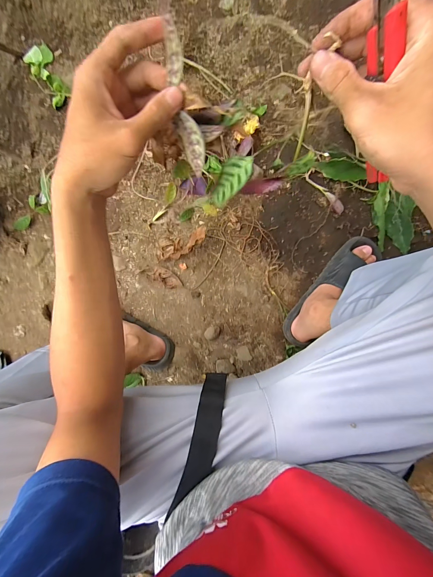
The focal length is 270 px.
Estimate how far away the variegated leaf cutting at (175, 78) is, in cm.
23.6
